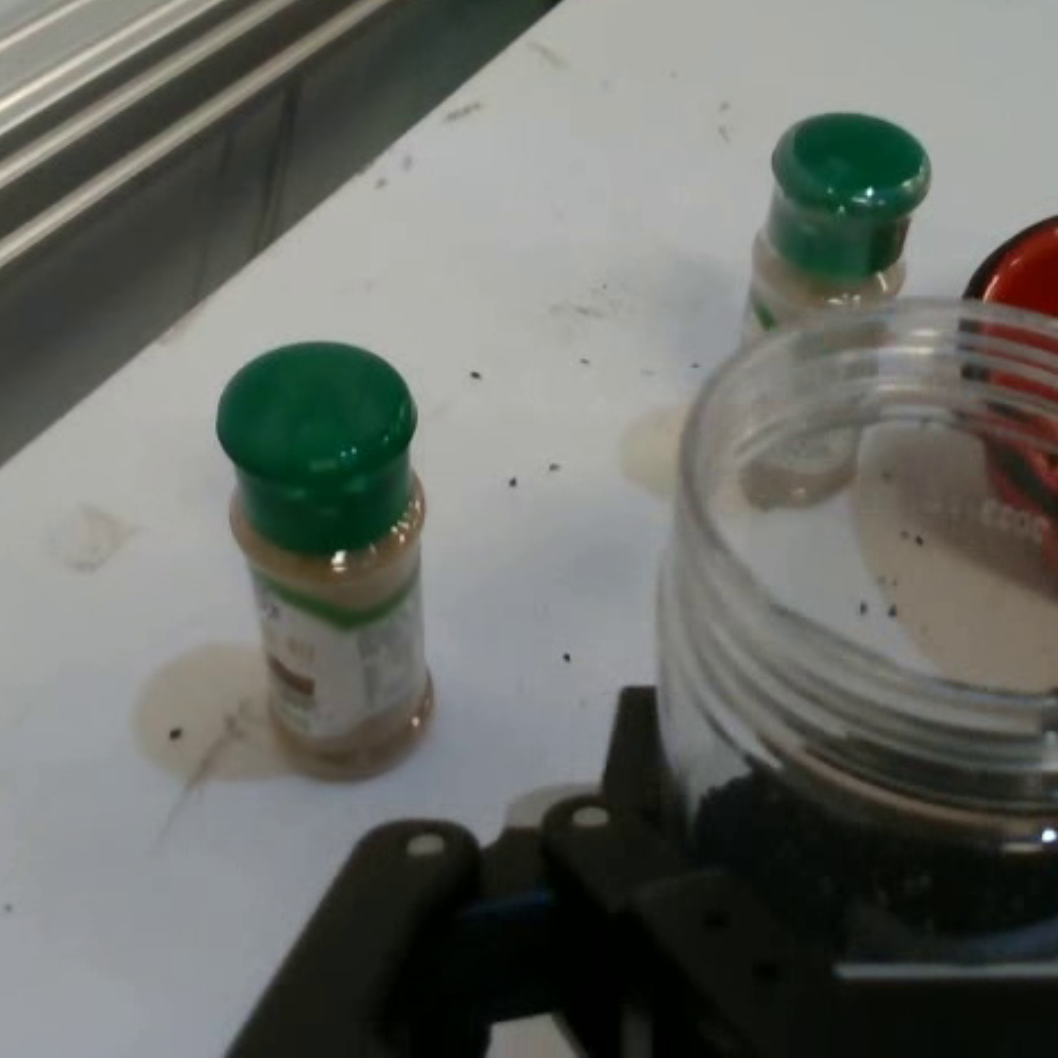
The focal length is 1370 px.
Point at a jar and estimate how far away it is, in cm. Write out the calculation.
Location: (316, 416)
Endpoints: (250, 568), (417, 551)
Apparent span = √((417 - 250)² + (568 - 551)²) = 168 px
Physical span ≈ 3.3 cm
Distance = focal length · physical span / apparent span = 1370 · 3.3 / 168 = 26.9 cm
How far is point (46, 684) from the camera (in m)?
0.338
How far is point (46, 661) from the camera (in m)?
0.343
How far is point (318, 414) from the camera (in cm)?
25.8
